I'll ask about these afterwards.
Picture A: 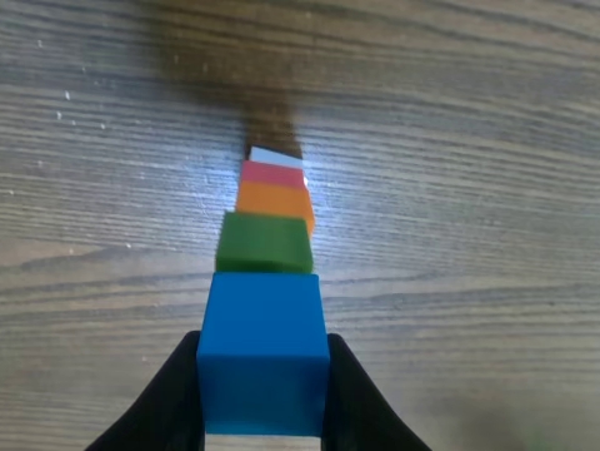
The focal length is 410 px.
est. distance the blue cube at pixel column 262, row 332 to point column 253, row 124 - 13 centimetres.
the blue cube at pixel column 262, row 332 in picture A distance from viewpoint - 8 centimetres.
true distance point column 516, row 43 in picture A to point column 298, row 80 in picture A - 10 centimetres.
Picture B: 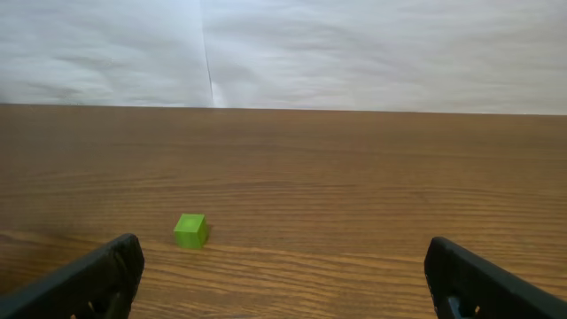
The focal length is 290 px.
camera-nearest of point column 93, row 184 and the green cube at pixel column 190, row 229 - The green cube at pixel column 190, row 229.
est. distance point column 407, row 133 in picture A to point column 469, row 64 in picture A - 4 centimetres.
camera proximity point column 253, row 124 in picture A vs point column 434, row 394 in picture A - Point column 253, row 124 in picture A.
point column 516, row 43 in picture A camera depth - 19 centimetres.
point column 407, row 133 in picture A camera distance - 20 centimetres.
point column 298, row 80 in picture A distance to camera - 18 centimetres.
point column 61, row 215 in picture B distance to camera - 37 centimetres.
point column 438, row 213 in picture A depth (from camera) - 22 centimetres.
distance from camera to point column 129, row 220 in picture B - 36 centimetres.
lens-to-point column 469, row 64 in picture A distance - 19 centimetres.
